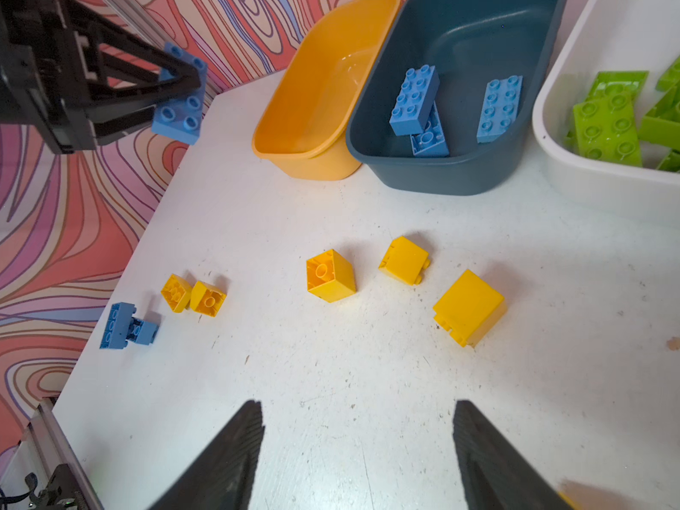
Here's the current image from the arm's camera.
If a banner gradually covered the image from the top down, which of the blue brick @ (419, 86) or the yellow lego @ (470, 308) would be hidden first?
the blue brick

Would tapping the blue lego @ (499, 111) from the left move it closer to the middle of the image?
no

If the picture were flipped upside down, would the yellow lego @ (470, 308) be above the blue brick @ (419, 86)?
yes

Was the camera aimed too far left to have the yellow lego @ (470, 308) centred?
yes

